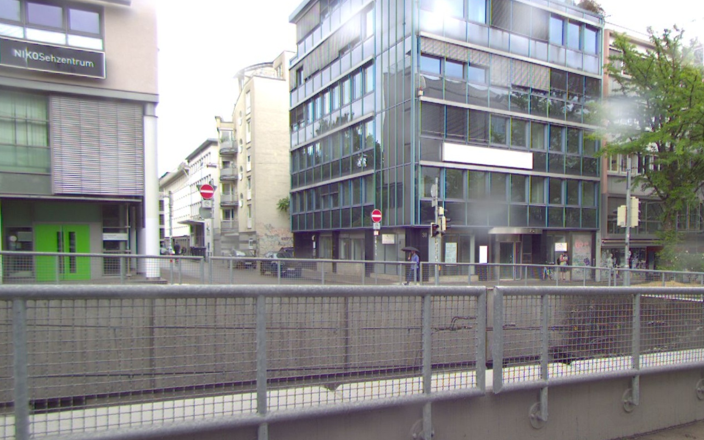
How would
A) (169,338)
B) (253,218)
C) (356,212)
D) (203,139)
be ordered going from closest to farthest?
(169,338)
(356,212)
(253,218)
(203,139)

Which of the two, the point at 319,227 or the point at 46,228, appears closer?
the point at 46,228

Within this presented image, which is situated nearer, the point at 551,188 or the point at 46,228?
the point at 46,228

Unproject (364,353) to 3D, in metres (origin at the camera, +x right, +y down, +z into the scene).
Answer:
(0.28, 2.88, 11.97)

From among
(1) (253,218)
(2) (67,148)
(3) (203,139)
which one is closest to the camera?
(2) (67,148)

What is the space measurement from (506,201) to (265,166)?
29870mm

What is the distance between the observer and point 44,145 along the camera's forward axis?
2038 centimetres

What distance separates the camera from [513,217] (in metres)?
30.6

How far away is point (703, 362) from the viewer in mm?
4424

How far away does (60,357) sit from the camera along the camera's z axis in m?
9.37

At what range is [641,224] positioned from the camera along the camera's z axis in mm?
36710

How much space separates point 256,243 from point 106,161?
33.1 meters

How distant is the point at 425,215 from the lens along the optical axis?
27725 millimetres

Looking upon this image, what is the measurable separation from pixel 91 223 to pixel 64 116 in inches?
158

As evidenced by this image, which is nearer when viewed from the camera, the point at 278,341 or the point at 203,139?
the point at 278,341

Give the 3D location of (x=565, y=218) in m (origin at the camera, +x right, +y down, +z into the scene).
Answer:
(13.14, -0.09, 32.50)

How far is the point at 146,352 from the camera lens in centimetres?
995

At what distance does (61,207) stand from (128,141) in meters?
3.62

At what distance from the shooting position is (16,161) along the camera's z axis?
1997 centimetres

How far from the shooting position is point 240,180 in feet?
191

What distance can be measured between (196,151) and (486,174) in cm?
6004

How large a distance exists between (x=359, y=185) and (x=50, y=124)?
16.4 metres

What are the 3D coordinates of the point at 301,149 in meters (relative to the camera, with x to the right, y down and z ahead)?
(-3.64, -4.96, 40.64)
